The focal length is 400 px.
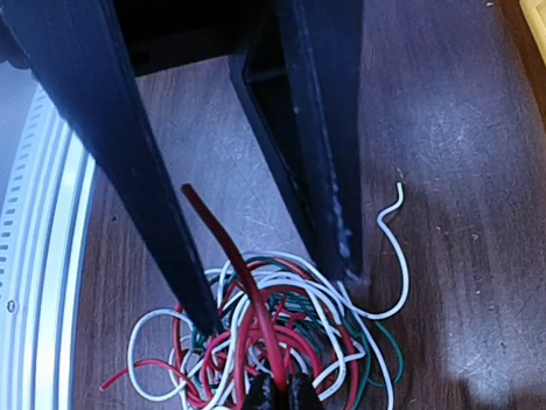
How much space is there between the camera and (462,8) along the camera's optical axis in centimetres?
20.4

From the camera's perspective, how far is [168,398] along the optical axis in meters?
0.200

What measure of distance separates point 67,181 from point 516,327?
1.032 feet

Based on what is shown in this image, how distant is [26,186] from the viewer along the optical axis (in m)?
0.310

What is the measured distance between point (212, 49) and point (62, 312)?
0.229 meters

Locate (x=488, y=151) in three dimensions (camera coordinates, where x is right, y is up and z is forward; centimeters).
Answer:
(10.7, 2.6, 17.7)

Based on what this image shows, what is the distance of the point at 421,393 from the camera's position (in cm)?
15.6

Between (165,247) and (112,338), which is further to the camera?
(112,338)

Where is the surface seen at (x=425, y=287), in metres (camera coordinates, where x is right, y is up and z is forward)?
(0.070, -0.039, 0.171)

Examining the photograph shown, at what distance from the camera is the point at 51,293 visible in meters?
0.258

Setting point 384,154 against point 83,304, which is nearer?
point 384,154

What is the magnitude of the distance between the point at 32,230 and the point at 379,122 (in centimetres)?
27.8

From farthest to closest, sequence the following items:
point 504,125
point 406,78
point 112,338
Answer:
point 112,338 > point 406,78 > point 504,125

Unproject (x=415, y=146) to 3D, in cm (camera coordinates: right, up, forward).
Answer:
(7.3, 2.9, 19.2)

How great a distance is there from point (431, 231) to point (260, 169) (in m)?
0.099

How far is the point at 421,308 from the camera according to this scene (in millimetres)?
168

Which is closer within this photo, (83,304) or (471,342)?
(471,342)

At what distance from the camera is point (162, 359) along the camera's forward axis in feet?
0.686

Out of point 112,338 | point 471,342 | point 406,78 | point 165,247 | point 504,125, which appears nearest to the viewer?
point 165,247

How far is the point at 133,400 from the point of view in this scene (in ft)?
0.682

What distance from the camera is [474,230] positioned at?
16.9 centimetres

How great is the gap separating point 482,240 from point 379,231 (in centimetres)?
5.0

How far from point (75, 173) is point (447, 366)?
0.933 feet
